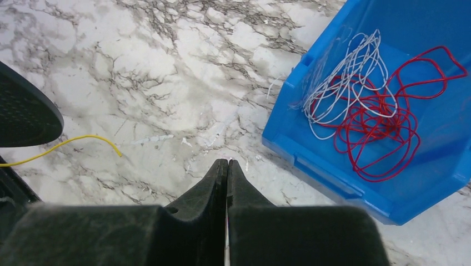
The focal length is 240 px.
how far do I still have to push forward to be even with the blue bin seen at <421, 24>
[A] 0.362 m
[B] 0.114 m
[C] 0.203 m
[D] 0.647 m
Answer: [C]
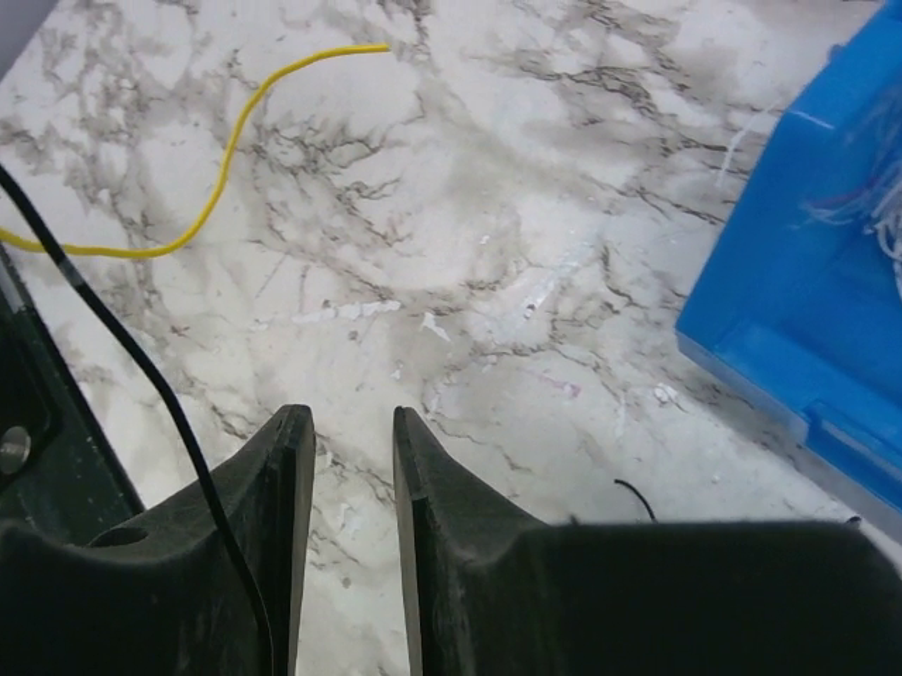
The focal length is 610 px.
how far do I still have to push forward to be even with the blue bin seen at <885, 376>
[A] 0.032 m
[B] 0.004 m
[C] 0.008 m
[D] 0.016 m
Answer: [A]
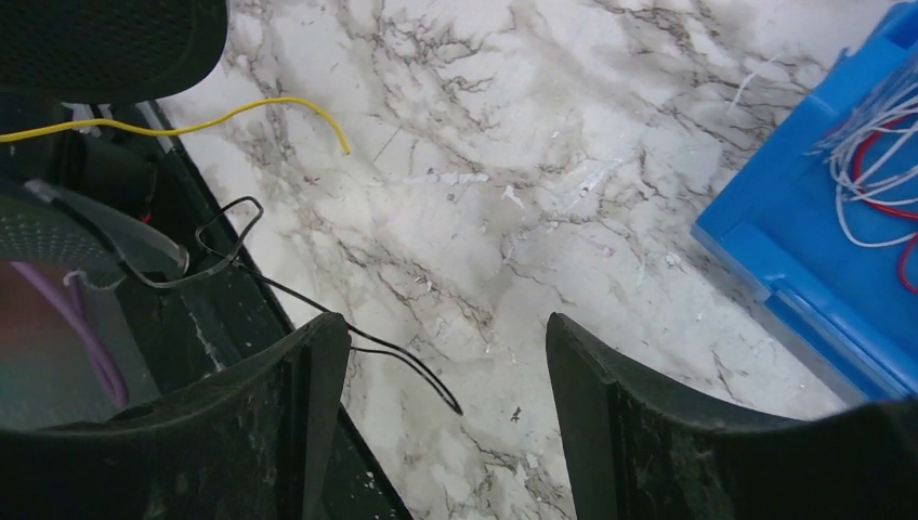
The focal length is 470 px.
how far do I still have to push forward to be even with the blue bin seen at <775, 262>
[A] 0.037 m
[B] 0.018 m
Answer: [A]
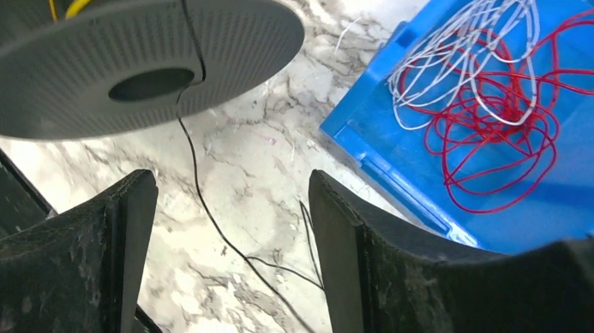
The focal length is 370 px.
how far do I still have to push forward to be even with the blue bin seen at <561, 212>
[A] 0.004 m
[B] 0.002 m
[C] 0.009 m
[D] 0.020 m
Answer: [D]
